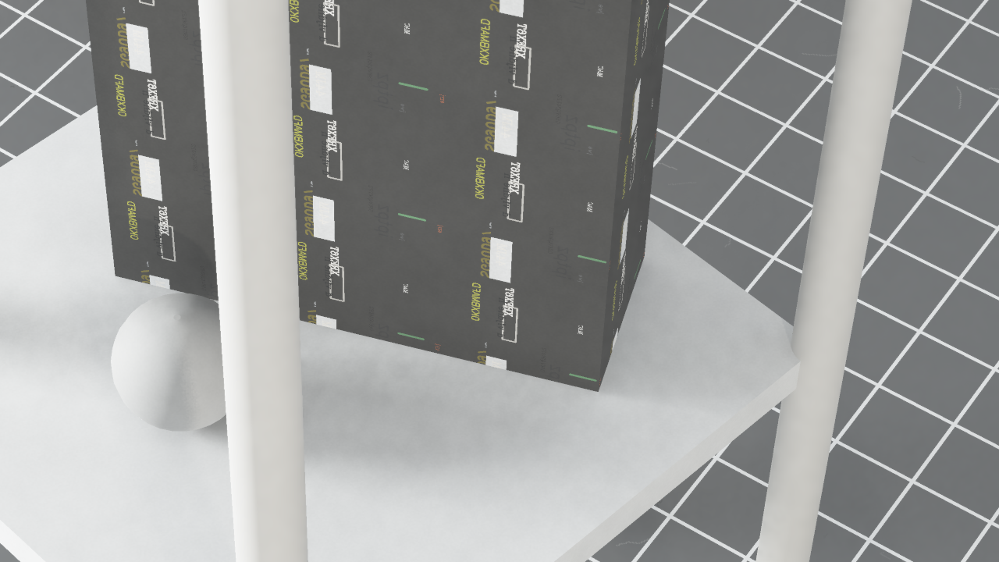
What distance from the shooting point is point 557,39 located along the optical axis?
83.4 centimetres

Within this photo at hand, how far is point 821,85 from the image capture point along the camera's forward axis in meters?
1.51

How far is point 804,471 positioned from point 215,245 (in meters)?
0.37

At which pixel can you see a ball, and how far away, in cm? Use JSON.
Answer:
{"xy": [172, 362], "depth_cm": 90.0}

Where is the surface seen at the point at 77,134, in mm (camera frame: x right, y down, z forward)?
(-143, -50, 1013)

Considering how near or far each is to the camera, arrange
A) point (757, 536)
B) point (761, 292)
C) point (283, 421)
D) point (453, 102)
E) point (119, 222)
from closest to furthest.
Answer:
point (283, 421) → point (453, 102) → point (119, 222) → point (757, 536) → point (761, 292)

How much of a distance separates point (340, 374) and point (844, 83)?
0.19 meters

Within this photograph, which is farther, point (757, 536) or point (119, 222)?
point (757, 536)

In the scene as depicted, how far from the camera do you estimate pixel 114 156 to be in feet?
3.04

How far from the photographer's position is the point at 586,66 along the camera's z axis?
2.752 ft

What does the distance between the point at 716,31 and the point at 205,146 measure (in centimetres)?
65.7

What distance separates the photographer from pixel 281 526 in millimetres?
742

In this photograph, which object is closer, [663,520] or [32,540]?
[32,540]

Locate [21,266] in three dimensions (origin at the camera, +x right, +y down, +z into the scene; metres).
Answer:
(-0.156, -0.005, 0.974)

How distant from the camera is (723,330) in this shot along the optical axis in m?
0.96

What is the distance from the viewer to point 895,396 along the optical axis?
1.38 metres

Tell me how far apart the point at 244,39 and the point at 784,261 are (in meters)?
0.84

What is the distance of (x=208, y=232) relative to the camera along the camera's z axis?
3.087 feet
